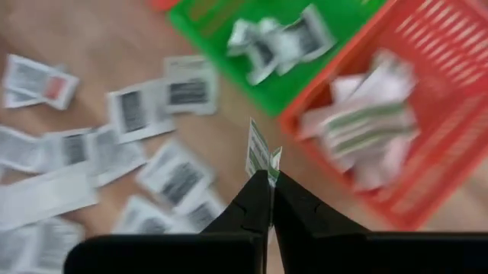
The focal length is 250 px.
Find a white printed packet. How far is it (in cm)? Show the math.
Location: (141, 120)
Endpoints: (110, 118), (164, 105)
Span in pixels = √((164 − 110)² + (118 − 105)²) = 56 px
Actual span ≈ 5.3 cm
Depth = focal length × actual span ÷ span in pixels = 250 × 5.3 ÷ 56 = 23.7 cm
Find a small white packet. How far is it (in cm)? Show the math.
Location: (20, 148)
Endpoints: (14, 169), (26, 134)
Span in pixels = √((26 − 14)² + (169 − 134)²) = 37 px
Actual span ≈ 3.4 cm
Depth = focal length × actual span ÷ span in pixels = 250 × 3.4 ÷ 37 = 23.0 cm
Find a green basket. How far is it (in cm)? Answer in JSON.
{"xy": [203, 18], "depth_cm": 20.3}
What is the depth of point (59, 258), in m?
0.22
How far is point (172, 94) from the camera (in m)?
0.23
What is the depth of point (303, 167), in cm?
21.7
